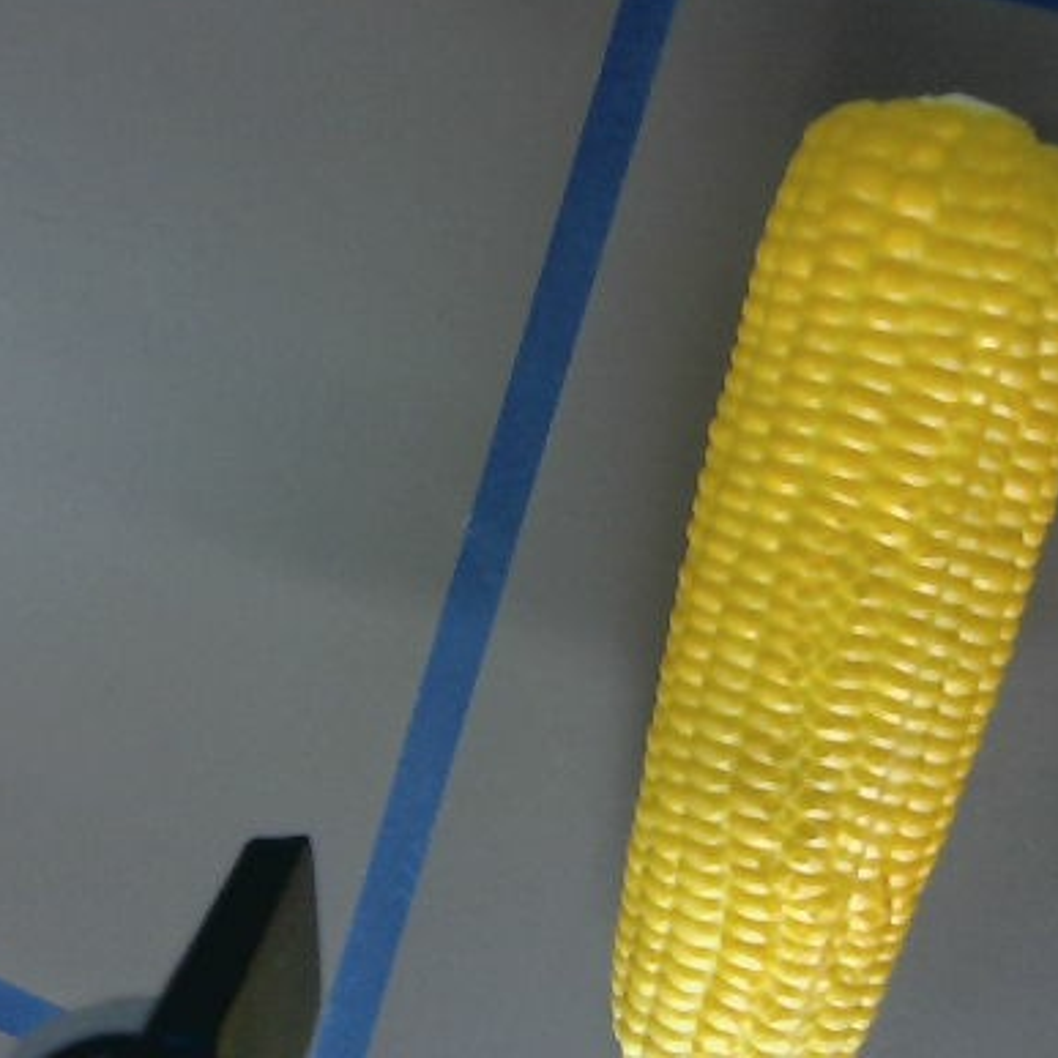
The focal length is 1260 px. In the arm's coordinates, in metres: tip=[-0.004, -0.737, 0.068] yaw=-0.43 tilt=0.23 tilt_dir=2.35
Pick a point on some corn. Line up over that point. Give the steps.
Corn: pixel (903, 400)
Spot straight below the gripper: (711, 805)
Gap right in the picture ≈ 0.027 m
Gap up in the picture ≈ 0.059 m
Picture right, in the arm's axes = (cos(yaw), sin(yaw)) = (cos(-0.43), sin(-0.43)) = (0.909, -0.417)
Picture up, in the arm's axes = (-sin(yaw), cos(yaw)) = (0.417, 0.909)
Move = gap right × picture right + gap up × picture up = 0.027 × (0.909, -0.417) + 0.059 × (0.417, 0.909) = (0.049, 0.042) m
Target = tip + move = (-0.004, -0.737) + (0.049, 0.042) = (0.045, -0.695) m
Length of the move = √(0.049² + 0.042²) = 0.065 m
Lined up before the move (within 0.02 m)? 0.065 ≥ 0.02, so no
